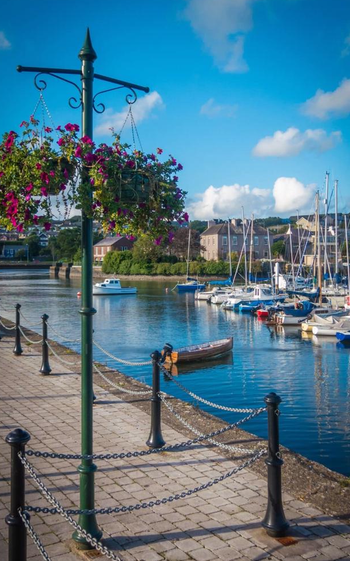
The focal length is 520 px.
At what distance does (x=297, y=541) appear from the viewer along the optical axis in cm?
489

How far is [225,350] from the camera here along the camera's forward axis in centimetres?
2558

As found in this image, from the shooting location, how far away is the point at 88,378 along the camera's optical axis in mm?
5267

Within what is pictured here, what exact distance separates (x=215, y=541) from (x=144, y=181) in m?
3.56

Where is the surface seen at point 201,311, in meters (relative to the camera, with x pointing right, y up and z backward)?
(2.54, -2.92, -49.38)

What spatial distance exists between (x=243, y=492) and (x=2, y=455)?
3.41 m

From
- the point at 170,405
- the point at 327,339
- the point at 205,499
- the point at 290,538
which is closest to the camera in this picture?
the point at 290,538

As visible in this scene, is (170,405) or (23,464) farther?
(170,405)

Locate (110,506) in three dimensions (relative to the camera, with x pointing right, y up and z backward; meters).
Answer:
(-0.71, -2.48, -5.65)

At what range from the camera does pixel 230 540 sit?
194 inches

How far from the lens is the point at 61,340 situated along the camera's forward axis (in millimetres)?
29825

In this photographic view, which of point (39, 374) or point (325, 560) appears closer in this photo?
point (325, 560)

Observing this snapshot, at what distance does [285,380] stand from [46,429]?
14447mm

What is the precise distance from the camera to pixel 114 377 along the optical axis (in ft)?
40.6

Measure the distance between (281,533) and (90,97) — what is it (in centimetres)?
467

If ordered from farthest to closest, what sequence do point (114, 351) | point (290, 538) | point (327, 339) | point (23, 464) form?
1. point (327, 339)
2. point (114, 351)
3. point (290, 538)
4. point (23, 464)

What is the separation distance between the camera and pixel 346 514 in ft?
17.9

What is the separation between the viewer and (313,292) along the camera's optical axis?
161ft

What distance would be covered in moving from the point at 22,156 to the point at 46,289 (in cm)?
7366

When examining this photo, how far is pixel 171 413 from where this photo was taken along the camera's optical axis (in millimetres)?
9130

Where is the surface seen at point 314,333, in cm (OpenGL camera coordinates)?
(905, -348, -3359)

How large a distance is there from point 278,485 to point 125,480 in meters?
2.16

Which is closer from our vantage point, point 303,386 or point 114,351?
point 303,386
